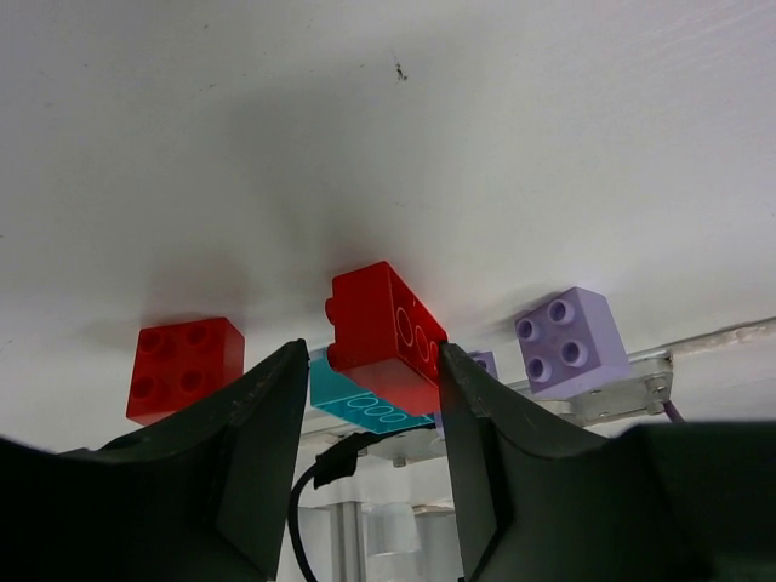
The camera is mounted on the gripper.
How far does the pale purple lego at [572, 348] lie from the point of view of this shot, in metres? About 0.169 metres
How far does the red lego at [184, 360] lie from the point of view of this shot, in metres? About 0.155 metres
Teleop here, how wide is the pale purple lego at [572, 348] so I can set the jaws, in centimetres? About 3.5 centimetres
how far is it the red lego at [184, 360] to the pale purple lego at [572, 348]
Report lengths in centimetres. About 13.3 centimetres
